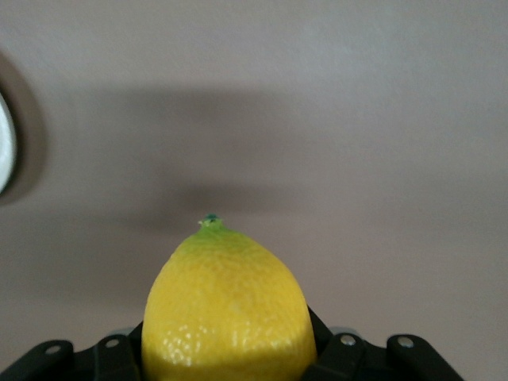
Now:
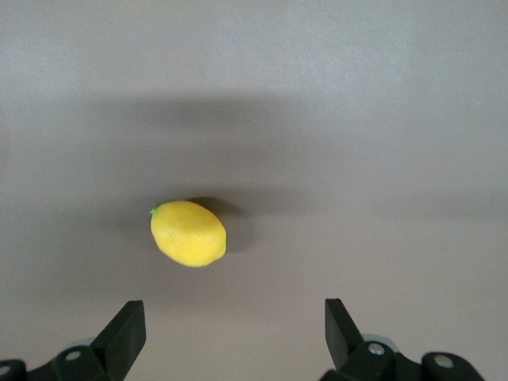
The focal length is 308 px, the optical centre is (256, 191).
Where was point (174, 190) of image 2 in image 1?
[256, 197]
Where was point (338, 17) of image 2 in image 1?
[449, 28]
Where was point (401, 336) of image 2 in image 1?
[470, 350]
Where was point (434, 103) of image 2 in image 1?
out of view
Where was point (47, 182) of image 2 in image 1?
[125, 185]
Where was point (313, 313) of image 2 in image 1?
[382, 325]
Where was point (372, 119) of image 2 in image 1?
[469, 133]
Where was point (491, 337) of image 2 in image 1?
out of view
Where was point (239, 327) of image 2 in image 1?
hidden
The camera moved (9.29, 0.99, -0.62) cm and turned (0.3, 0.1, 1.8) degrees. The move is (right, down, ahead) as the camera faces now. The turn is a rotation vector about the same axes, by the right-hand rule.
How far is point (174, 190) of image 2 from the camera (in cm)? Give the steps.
Match in image 1: (256, 197)
Lens distortion: small
With the camera's turn undone = (256, 197) rotated by (-0.3, -0.1, -1.8) degrees = (256, 199)
Disparity in x = 256 - 174 = 82 px
Pixels from centre = 256 - 256 = 0 px
Depth = (focal length * move right - pixels from centre * move ahead) / disparity = (308 * 9.29 - 0 * (-0.62)) / 82 = (2861.32 - 0) / 82 = 2861.32 / 82 = 34.9 cm
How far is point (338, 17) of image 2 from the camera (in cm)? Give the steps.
Match in image 1: (449, 28)
Lens distortion: small
With the camera's turn undone = (449, 28) rotated by (-0.3, -0.1, -1.8) degrees = (443, 24)
Disparity in x = 443 - 338 = 105 px
Pixels from centre = 443 - 256 = 187 px
Depth = (focal length * move right - pixels from centre * move ahead) / disparity = (308 * 9.29 - 187 * (-0.62)) / 105 = (2861.32 - (-115.94)) / 105 = 2977.26 / 105 = 28.4 cm
